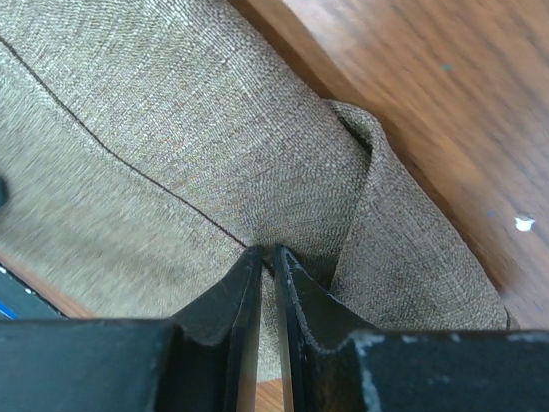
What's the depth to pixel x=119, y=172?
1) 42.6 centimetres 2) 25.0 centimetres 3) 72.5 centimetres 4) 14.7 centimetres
4
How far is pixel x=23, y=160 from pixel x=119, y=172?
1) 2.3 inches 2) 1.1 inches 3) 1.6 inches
1
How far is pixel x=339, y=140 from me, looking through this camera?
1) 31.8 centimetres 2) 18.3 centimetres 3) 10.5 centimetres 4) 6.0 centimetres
3
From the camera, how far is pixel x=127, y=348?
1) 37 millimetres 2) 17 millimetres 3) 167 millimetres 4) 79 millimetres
1
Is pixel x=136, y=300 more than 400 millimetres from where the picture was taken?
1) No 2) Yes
1
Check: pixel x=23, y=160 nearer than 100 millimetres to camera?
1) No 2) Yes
1
